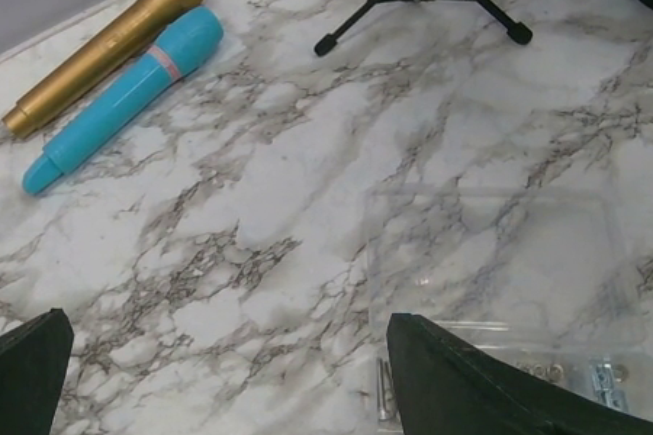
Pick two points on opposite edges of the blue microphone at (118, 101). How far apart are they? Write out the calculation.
Actual size ≈ 23.1 cm
Opposite edges: (23, 183), (216, 18)
Size in pixels = sqrt((216 - 23)^2 + (183 - 18)^2) = 254 px
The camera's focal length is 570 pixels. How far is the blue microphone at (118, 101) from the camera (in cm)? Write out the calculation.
Depth = focal length * actual size / size in pixels = 570 * 23.1 / 254 = 51.8 cm
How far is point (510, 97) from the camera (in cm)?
51.7
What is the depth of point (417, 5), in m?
0.56
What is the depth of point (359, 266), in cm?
47.8
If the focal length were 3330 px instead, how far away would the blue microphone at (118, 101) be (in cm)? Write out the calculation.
Depth = focal length * actual size / size in pixels = 3330 * 23.1 / 254 = 302.8 cm
